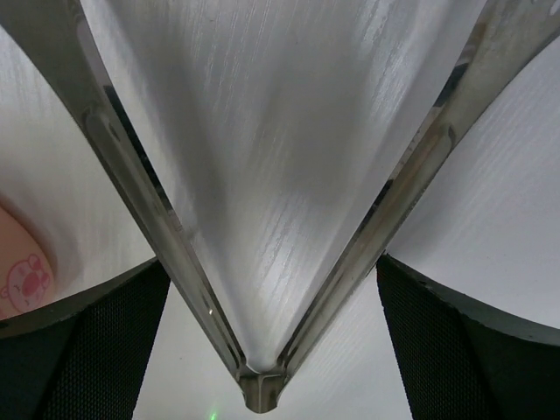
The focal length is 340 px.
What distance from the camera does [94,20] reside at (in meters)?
0.096

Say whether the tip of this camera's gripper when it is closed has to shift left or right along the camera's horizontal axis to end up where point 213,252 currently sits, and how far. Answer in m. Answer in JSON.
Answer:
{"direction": "left", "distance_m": 0.026}

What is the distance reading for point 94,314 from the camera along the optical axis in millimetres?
86

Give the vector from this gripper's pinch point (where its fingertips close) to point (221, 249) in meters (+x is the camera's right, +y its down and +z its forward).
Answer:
(-0.022, -0.004, 0.001)

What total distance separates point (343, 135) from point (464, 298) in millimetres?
61

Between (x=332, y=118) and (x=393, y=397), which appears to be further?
(x=393, y=397)

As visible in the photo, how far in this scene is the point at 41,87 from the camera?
4.29 inches

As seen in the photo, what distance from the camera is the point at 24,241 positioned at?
14.3 centimetres

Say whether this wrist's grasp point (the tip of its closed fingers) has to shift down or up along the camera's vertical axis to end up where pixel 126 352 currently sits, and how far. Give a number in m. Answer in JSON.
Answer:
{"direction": "down", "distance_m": 0.023}

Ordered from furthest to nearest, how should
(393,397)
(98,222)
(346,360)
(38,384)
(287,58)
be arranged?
(393,397) > (346,360) > (98,222) > (287,58) > (38,384)

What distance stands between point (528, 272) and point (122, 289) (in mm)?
160

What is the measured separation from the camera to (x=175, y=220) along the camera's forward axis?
0.140m

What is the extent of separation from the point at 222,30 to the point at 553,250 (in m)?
0.149

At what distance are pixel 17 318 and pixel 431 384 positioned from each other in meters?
0.108

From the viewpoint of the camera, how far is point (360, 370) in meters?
0.207

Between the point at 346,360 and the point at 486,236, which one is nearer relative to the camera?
the point at 486,236

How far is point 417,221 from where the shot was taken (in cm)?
13.3

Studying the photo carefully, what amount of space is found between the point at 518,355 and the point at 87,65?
0.128 m

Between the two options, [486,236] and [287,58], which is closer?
[287,58]

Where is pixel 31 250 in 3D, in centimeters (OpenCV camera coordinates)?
(-10.6, 1.6, 14.6)

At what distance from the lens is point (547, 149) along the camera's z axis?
0.363 ft

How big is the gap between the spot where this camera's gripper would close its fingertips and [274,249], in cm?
0.5

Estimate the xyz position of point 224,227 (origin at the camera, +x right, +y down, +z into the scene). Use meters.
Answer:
(-0.023, 0.006, 0.142)

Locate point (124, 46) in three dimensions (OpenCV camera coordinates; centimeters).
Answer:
(-4.6, -4.9, 10.0)

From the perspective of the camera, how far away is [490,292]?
15.5cm

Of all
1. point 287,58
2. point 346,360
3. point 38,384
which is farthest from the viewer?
point 346,360
